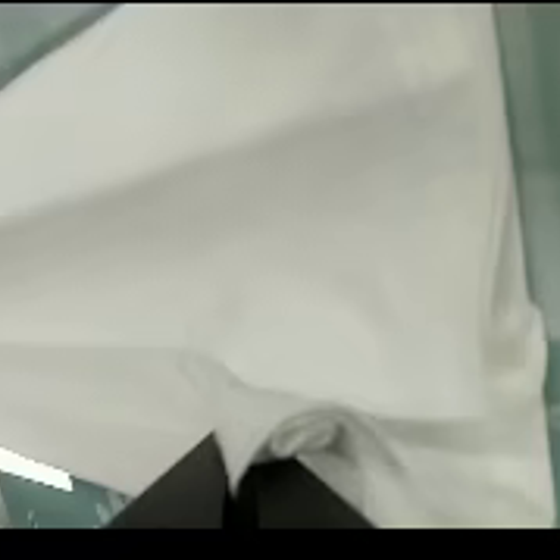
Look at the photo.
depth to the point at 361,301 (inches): 9.2
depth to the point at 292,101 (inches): 8.8
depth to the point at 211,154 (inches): 9.7
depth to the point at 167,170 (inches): 10.2
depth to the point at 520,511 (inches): 8.5
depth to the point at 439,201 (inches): 8.2
